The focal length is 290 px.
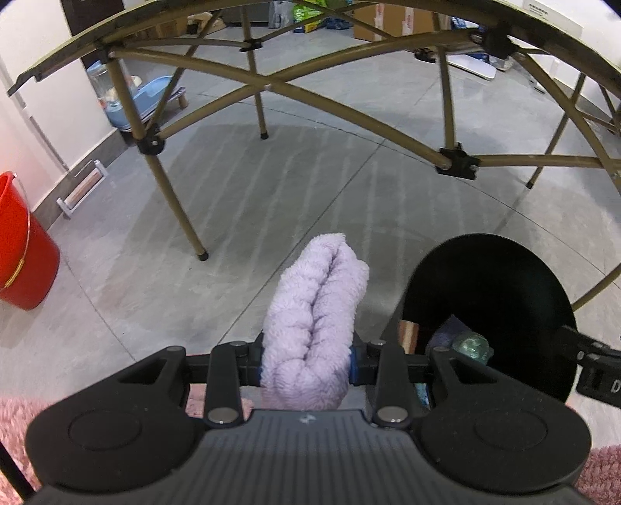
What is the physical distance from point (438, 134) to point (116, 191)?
3.411 ft

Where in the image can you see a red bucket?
[23, 249]

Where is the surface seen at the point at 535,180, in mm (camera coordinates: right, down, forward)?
(678, -238, 652)

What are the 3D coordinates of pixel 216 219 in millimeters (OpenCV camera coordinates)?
(-218, -93, 657)

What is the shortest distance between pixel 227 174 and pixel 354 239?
1.277ft

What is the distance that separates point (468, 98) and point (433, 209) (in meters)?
0.757

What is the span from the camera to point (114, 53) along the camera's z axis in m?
0.203

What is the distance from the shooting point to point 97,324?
52.8cm

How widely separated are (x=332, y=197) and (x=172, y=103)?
885 mm

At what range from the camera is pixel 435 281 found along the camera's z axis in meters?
0.340

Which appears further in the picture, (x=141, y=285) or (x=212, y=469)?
(x=141, y=285)

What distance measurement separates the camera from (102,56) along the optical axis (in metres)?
0.204

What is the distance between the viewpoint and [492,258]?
29.2 cm

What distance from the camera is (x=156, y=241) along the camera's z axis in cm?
63.4

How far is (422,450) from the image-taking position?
47 mm

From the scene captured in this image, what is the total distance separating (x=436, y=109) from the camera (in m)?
0.896

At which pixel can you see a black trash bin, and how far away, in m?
(497, 280), 0.313 m

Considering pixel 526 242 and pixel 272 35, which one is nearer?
pixel 272 35

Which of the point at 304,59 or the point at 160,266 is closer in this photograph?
the point at 160,266

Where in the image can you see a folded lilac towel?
[316, 311]
